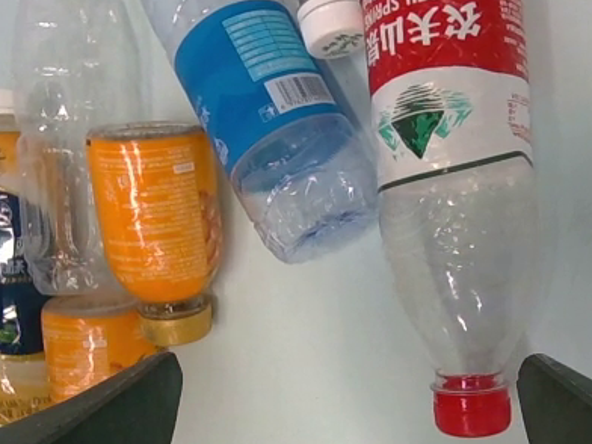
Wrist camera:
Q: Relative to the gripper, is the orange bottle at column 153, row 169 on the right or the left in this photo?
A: left
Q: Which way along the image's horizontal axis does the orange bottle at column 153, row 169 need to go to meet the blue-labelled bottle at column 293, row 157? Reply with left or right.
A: right
